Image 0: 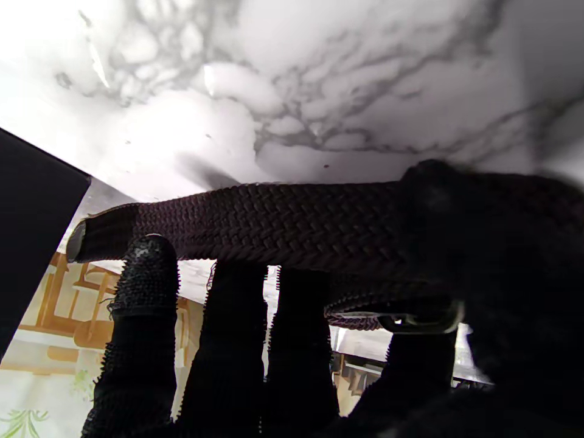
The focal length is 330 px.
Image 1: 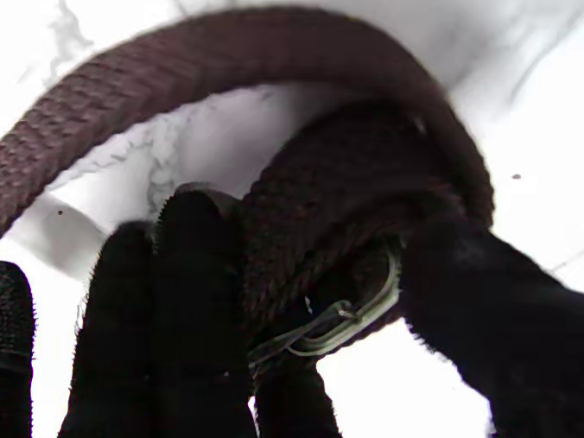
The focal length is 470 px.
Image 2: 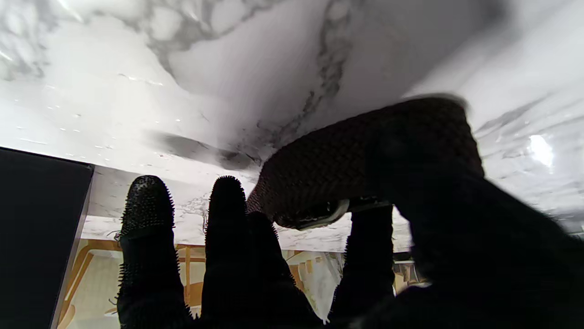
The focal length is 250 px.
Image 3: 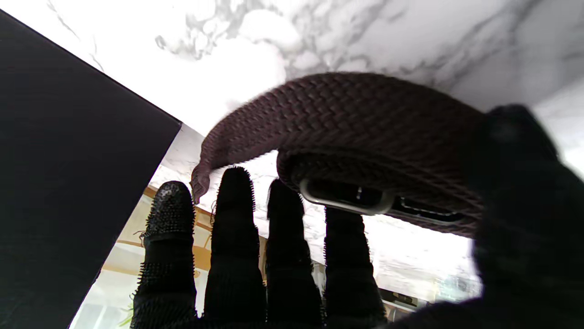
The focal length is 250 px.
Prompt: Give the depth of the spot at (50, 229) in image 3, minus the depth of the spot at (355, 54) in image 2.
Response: 5.1 cm

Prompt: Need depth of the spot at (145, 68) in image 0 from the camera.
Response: Around 8.7 cm

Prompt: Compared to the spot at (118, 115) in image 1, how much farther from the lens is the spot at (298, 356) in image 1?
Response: Around 2.2 cm

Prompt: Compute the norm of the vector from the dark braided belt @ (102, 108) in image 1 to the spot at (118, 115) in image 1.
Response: Around 0.4 cm

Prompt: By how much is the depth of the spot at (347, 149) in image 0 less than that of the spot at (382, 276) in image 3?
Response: 52.7 cm

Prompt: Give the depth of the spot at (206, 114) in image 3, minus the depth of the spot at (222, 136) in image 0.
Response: 5.3 cm

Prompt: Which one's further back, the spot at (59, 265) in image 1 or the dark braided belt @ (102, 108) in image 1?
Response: The spot at (59, 265) in image 1

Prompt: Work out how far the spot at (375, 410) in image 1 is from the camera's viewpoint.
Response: Around 27.9 cm

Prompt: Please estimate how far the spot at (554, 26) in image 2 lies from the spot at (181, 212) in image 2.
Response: Around 28.4 cm

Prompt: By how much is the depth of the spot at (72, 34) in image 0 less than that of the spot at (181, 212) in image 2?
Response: 18.2 cm

